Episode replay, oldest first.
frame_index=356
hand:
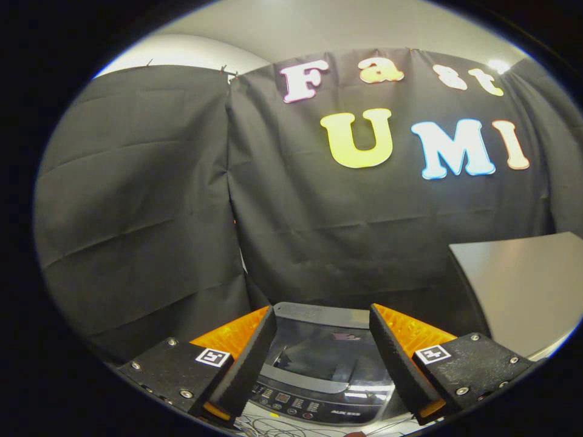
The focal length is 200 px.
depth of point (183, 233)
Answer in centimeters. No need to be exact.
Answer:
69
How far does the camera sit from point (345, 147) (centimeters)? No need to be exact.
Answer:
66
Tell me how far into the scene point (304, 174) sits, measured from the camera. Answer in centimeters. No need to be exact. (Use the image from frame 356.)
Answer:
70
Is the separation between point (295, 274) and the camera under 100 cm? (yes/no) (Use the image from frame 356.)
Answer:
yes
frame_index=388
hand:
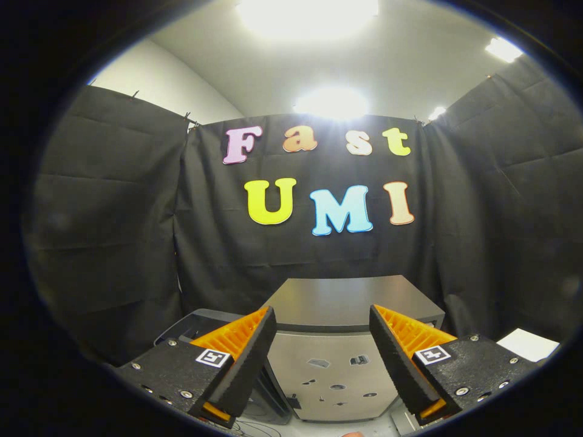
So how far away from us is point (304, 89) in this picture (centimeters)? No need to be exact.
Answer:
199
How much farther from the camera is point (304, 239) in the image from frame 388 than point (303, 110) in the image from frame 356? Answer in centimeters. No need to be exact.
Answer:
32
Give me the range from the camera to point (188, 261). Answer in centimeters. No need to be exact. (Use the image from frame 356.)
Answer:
68
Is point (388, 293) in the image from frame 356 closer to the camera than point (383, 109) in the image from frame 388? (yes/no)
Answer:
yes
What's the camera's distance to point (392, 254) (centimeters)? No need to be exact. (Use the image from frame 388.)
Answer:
92
